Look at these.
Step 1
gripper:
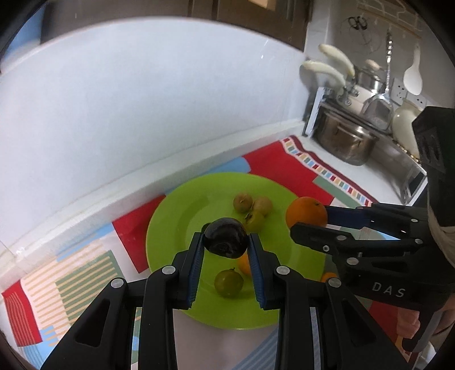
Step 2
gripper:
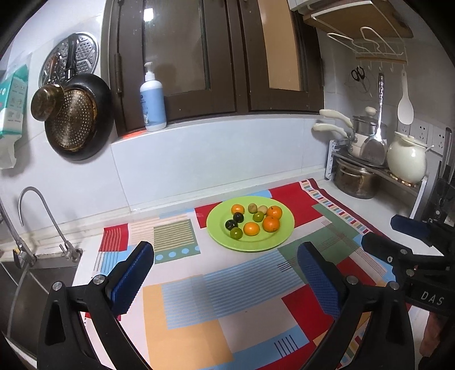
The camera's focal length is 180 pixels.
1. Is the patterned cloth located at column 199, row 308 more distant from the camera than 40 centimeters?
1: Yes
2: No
2
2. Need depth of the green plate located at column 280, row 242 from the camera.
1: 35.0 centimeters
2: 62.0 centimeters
1
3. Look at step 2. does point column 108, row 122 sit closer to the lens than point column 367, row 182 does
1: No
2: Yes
2
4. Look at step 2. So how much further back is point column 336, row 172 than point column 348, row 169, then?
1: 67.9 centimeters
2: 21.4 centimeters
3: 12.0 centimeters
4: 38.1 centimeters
3
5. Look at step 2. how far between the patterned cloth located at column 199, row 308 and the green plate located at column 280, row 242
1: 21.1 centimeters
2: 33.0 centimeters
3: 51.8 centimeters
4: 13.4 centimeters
1
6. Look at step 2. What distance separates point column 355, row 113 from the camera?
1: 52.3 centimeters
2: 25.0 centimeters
1
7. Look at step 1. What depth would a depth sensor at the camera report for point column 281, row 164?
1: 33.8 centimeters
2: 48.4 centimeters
1
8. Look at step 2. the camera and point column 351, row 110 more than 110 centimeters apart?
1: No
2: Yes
1
